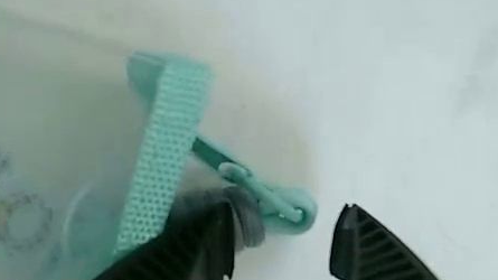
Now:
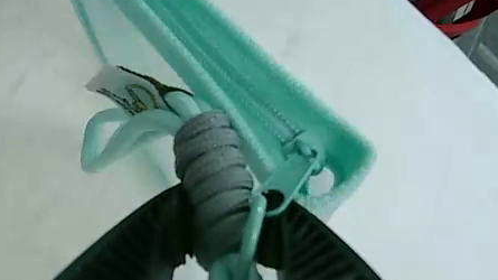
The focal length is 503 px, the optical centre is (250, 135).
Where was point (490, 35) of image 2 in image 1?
out of view
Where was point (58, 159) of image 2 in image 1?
out of view
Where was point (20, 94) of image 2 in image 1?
out of view
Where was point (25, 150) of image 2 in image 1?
out of view
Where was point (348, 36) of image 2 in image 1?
out of view
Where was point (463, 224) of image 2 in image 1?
out of view
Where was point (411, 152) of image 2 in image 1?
out of view
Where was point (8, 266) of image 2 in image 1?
out of view
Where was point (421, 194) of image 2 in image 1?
out of view
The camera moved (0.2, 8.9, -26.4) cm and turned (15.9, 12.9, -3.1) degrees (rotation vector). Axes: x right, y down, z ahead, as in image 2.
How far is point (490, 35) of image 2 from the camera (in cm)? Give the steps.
Match in image 1: out of view, so can't triangulate
Depth by eye ~ 161.6 cm
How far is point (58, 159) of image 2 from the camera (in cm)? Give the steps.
Match in image 1: out of view, so can't triangulate
Depth by eye ~ 32.9 cm
